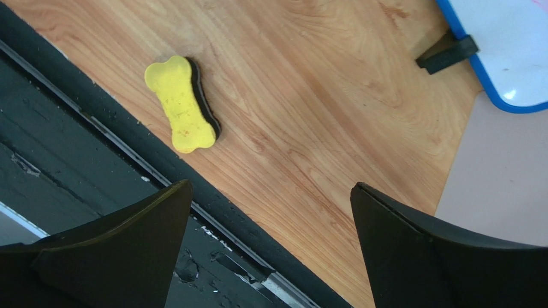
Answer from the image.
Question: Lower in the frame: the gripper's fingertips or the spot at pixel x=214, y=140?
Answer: the gripper's fingertips

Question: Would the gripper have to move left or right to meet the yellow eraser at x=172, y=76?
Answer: left

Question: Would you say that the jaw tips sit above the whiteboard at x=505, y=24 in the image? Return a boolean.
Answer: false

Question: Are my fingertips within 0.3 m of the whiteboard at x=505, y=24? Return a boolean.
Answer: true

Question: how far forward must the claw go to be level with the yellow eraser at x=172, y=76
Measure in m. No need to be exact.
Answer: about 0.09 m

